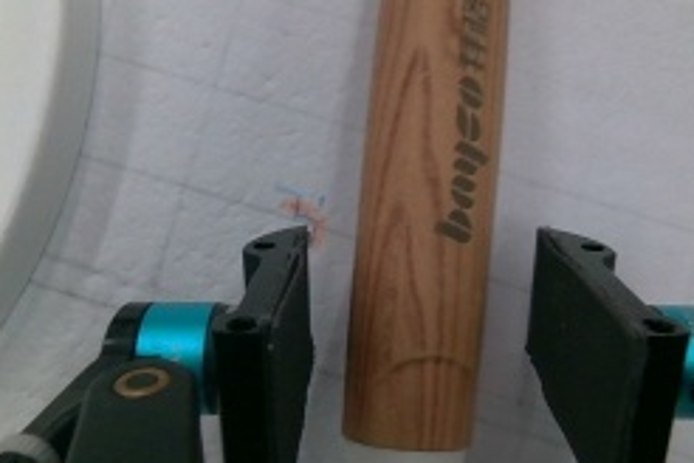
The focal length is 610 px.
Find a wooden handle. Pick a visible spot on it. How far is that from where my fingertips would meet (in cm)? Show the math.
Where the fingertips would meet: at (416, 289), depth ≈ 11.4 cm
Wooden handle: at (427, 193), depth ≈ 9.3 cm
Forward = object depth - fingertip depth = 9.3 - 11.4 = -2.1 cm
Right of the fingertips ≈ 0.0 cm
Down from the fingertips ≈ -1.6 cm
Straight-line distance = sqrt(forward^2 + right^2 + down^2) = sqrt((-2.1)^2 + 0.0^2 + (-1.6)^2) = 2.6 cm
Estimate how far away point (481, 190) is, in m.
0.091
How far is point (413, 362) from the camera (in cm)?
8.6
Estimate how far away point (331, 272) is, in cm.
11.5
